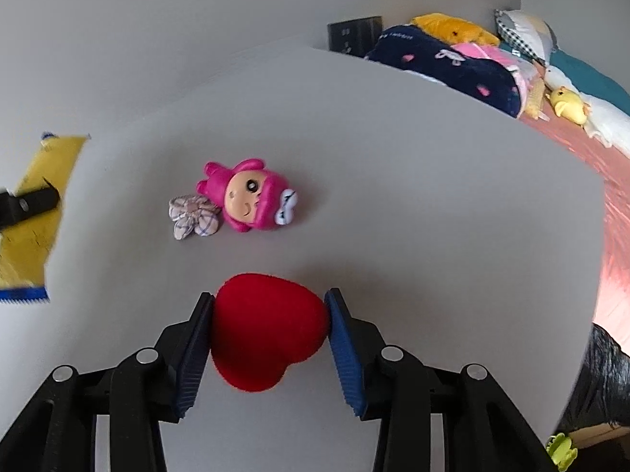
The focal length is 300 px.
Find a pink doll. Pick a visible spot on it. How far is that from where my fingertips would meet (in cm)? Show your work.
Where the fingertips would meet: at (274, 307), depth ≈ 12.9 cm
Pink doll: at (249, 201), depth ≈ 16.8 cm
Ahead = object depth − fingertip depth = 16.8 − 12.9 = 3.9 cm
Right of the fingertips ≈ -1.4 cm
Down from the fingertips ≈ -5.0 cm
Distance = √(ahead² + right² + down²) = √(3.9² + (-1.4)² + (-5.0)²) = 6.5 cm
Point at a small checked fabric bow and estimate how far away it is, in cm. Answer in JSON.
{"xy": [192, 217], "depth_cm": 19.1}
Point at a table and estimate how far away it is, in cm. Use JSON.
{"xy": [413, 214], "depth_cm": 18.1}
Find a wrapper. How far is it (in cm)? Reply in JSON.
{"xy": [31, 251], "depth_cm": 13.7}
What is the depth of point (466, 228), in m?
0.166
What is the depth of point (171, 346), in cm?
8.0
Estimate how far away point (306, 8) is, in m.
0.393
